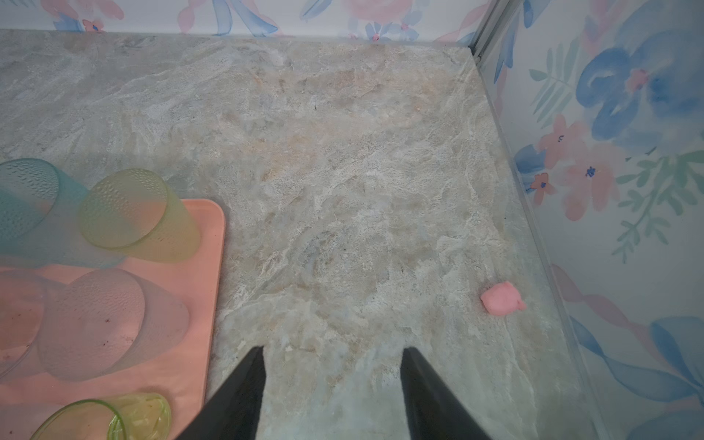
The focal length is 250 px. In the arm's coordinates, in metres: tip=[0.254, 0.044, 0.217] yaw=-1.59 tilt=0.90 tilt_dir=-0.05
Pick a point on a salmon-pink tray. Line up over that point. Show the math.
Salmon-pink tray: pixel (172, 374)
Where the gripper would land: (323, 349)
Gap right in the image ~ -0.161 m
Gap up in the image ~ -0.022 m
Image right, in the arm's axes = (cos(yaw), sin(yaw)) = (cos(-1.59), sin(-1.59)) = (-0.019, -1.000)
Image up, in the arm's axes = (-sin(yaw), cos(yaw)) = (1.000, -0.019)
Move = gap right * image right + gap up * image up = -0.161 * (-0.019, -1.000) + (-0.022) * (1.000, -0.019) = (-0.019, 0.161) m
Target = tip + move = (0.254, 0.044) + (-0.019, 0.161) = (0.235, 0.205) m
Length of the move = sqrt((-0.019)**2 + 0.161**2) = 0.162 m
Lined up before the move (within 0.02 m)? 0.162 >= 0.02, so no
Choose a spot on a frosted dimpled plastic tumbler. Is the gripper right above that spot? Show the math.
Frosted dimpled plastic tumbler: pixel (135, 220)
Where the gripper would land: (323, 349)
Gap right in the image ~ -0.173 m
Gap up in the image ~ 0.102 m
Image right, in the arm's axes = (cos(yaw), sin(yaw)) = (cos(-1.59), sin(-1.59)) = (-0.019, -1.000)
Image up, in the arm's axes = (-sin(yaw), cos(yaw)) = (1.000, -0.019)
Move = gap right * image right + gap up * image up = -0.173 * (-0.019, -1.000) + 0.102 * (1.000, -0.019) = (0.105, 0.171) m
Target = tip + move = (0.254, 0.044) + (0.105, 0.171) = (0.359, 0.215) m
Length of the move = sqrt(0.105**2 + 0.171**2) = 0.201 m
Lined up (within 0.02 m)? 0.201 >= 0.02, so no
